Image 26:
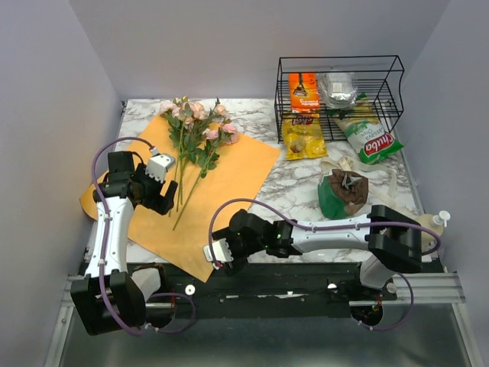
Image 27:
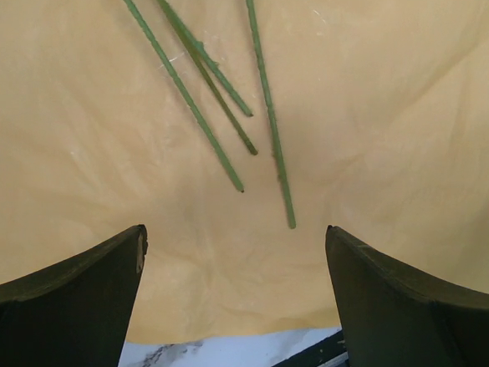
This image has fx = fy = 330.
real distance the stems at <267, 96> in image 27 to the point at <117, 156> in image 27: 12.7 cm.
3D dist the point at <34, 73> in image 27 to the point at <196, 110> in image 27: 12.5 cm.
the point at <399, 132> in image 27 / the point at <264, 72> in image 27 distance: 11.5 cm.
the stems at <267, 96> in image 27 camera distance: 24.9 cm.
